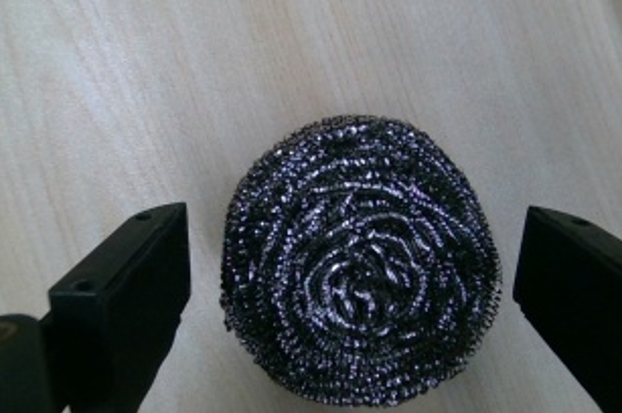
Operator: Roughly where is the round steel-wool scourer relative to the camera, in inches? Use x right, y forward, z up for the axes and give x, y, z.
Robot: 0.4, 3.3, -0.5
